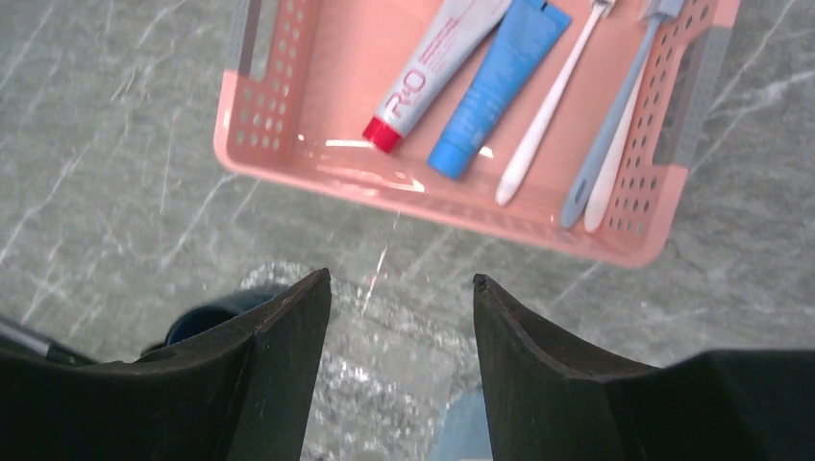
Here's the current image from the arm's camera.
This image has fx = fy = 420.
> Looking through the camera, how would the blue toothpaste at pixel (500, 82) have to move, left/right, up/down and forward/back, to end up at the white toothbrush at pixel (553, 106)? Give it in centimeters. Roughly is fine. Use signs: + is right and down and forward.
[4, 1, 1]
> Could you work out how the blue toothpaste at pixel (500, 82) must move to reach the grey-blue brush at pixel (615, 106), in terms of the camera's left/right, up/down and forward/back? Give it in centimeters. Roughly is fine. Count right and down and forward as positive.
[8, 2, -1]
